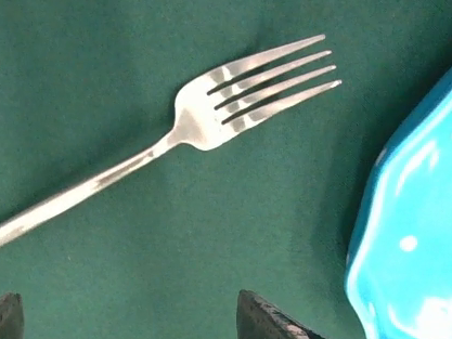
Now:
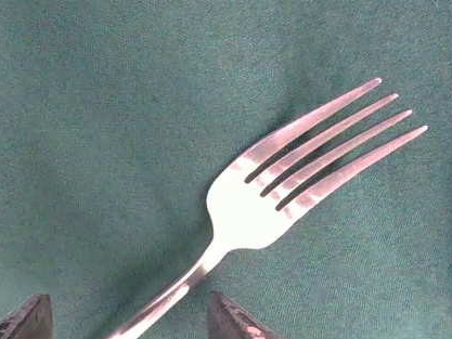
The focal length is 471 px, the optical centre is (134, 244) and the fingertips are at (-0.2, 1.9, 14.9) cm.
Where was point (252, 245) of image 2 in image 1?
[196, 144]
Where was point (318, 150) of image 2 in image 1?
[265, 82]
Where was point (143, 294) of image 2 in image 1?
[108, 159]
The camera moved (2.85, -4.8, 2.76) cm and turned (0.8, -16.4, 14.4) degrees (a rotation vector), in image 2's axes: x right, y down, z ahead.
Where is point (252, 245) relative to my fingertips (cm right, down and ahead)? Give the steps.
Match in image 1: (196, 144)
Lens distortion: small
Corrected for the turn = (196, 144) rotated by (-0.8, 16.4, -14.4) degrees = (311, 113)
Shift in y = 113 − 245 = -132 px
Pixels from centre = 113 − 244 = -131 px
Depth = (focal length × move down − pixels from centre × move ahead) ÷ shift = (471 × (-4.8) − (-131) × 2.76) ÷ (-132) = (-2260.8 − (-361.56)) ÷ (-132) = -1899.24 ÷ (-132) = 14.4 cm
Right of the camera = (x − centre x) × depth ÷ focal length = (252 − 134) × 14.4 ÷ 471 = 3.6 cm
Down from the camera = (y − centre y) × depth ÷ focal length = (245 − 244) × 14.4 ÷ 471 = 0.0 cm
From the fingertips = (right, down, depth) − fingertips = (3.6, 0.0, 14.4) − (-0.2, 1.9, 14.9) = (3.8, -1.9, -0.5) cm
Is that point where the fingertips would close? maybe
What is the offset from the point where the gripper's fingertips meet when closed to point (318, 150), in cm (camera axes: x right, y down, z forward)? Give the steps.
Match in image 1: (265, 82)
Lens distortion: small
Corrected for the turn = (265, 82) rotated by (-0.8, 16.4, -14.4) degrees = (373, 22)
Shift in y = 22 − 150 = -128 px
Pixels from centre = 22 − 244 = -222 px
Depth = (focal length × move down − pixels from centre × move ahead) ÷ shift = (471 × (-4.8) − (-222) × 2.76) ÷ (-128) = (-2260.8 − (-612.72)) ÷ (-128) = -1648.08 ÷ (-128) = 12.9 cm
Right of the camera = (x − centre x) × depth ÷ focal length = (318 − 134) × 12.9 ÷ 471 = 5.0 cm
Down from the camera = (y − centre y) × depth ÷ focal length = (150 − 244) × 12.9 ÷ 471 = -2.6 cm
From the fingertips = (right, down, depth) − fingertips = (5.0, -2.6, 12.9) − (-0.2, 1.9, 14.9) = (5.2, -4.5, -2.0) cm
Is that point where the fingertips would close? no
